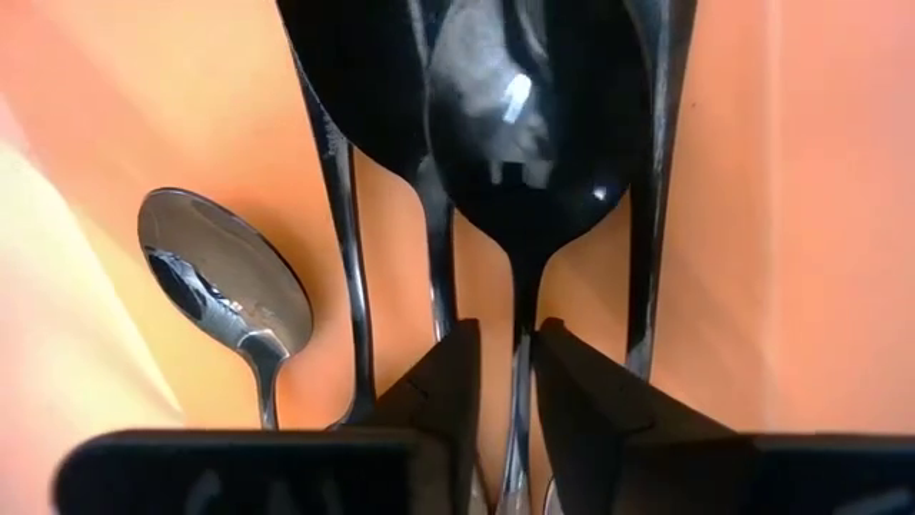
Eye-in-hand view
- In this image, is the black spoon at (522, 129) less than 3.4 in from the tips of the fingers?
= Yes
